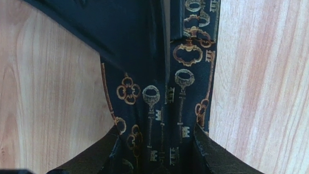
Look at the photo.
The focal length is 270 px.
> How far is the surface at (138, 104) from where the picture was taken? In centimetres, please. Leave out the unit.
10.8
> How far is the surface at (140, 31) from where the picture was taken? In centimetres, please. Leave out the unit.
8.2
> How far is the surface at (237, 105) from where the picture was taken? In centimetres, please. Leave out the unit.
15.5
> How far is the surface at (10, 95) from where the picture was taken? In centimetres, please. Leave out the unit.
15.7
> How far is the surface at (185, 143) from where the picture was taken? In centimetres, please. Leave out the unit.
10.7
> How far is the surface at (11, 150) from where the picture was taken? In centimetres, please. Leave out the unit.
16.2
